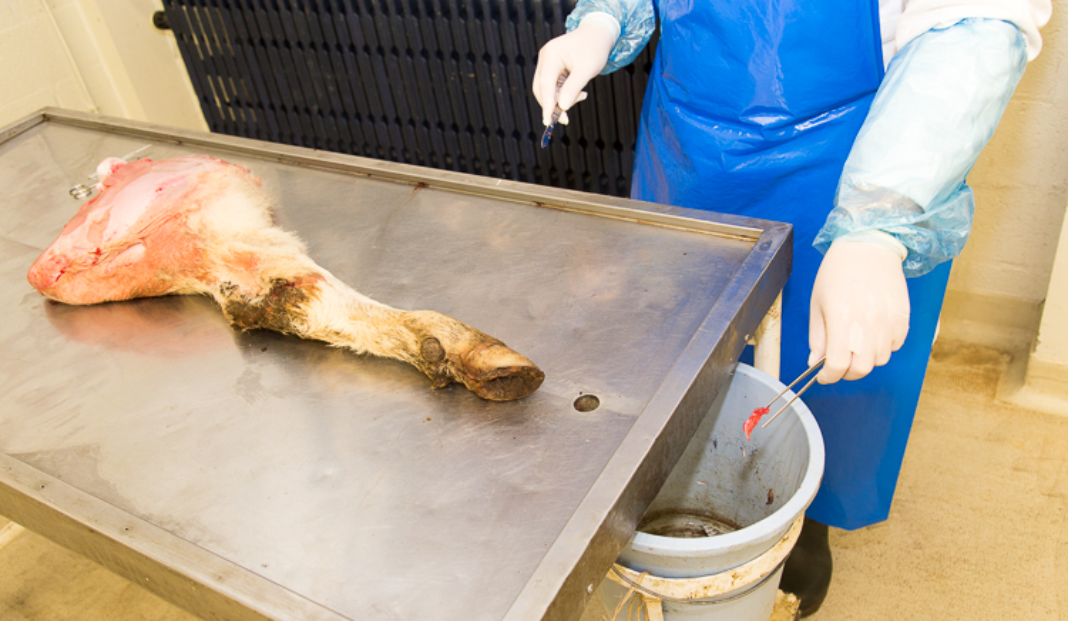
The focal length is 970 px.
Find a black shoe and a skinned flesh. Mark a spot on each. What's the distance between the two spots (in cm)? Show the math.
Black shoe: at (809, 567), depth ≈ 176.8 cm
Skinned flesh: at (249, 271), depth ≈ 142.7 cm
Offset in the image plane ≈ 106.4 cm
Depth offset = 176.8 − 142.7 = 34.1 cm
Distance = √(offset in the image plane² + depth offset²) = √(106.4² + 34.1²) = 111.7 cm
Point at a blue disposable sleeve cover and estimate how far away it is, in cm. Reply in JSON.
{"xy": [927, 141], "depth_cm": 119.8}
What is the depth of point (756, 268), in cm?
129.1
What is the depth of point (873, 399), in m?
1.61
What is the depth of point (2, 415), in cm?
130.1
